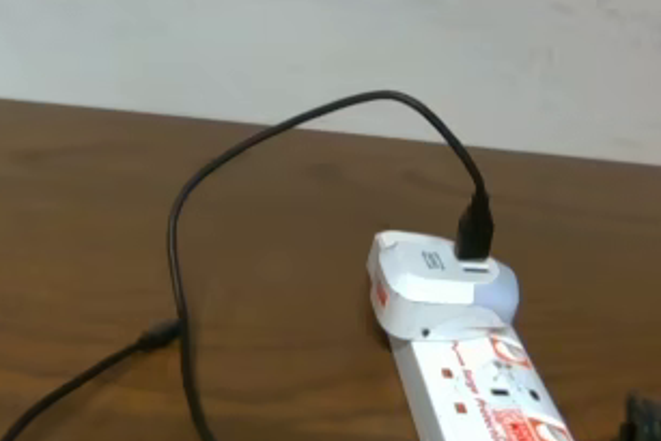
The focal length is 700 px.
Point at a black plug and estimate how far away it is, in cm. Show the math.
Location: (474, 224)
Opposite edges: (470, 258), (482, 190)
Size in pixels = sqrt((482 - 470)^2 + (258 - 190)^2) = 69 px
Actual size ≈ 3.6 cm
Distance = focal length * actual size / size in pixels = 700 * 3.6 / 69 = 36.5 cm
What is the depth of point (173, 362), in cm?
35.3
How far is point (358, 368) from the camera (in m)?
0.359
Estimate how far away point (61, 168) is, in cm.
51.7
